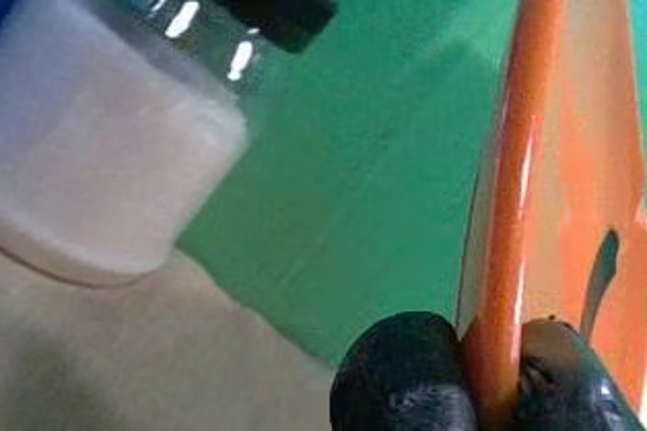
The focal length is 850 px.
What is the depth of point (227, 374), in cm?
40.0
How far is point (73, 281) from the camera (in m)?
0.363
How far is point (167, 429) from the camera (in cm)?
33.0
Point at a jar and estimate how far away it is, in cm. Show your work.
Location: (36, 176)
Opposite edges: (17, 3), (235, 159)
Size in pixels = sqrt((235 - 17)**2 + (159 - 3)**2) = 268 px
True size ~ 10.7 cm
Distance = focal length * true size / size in pixels = 850 * 10.7 / 268 = 33.9 cm
